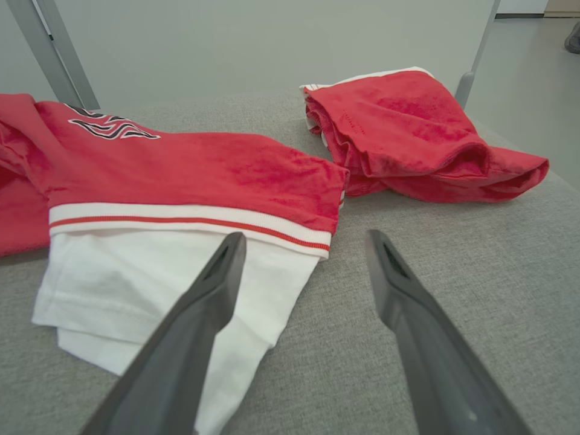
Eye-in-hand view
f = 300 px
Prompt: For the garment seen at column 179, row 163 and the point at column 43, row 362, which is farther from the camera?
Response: The garment seen at column 179, row 163.

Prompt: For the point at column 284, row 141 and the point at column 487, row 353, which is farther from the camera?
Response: The point at column 284, row 141.

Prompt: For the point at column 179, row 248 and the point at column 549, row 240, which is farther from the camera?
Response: The point at column 549, row 240.

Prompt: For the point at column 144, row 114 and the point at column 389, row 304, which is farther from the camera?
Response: The point at column 144, row 114.

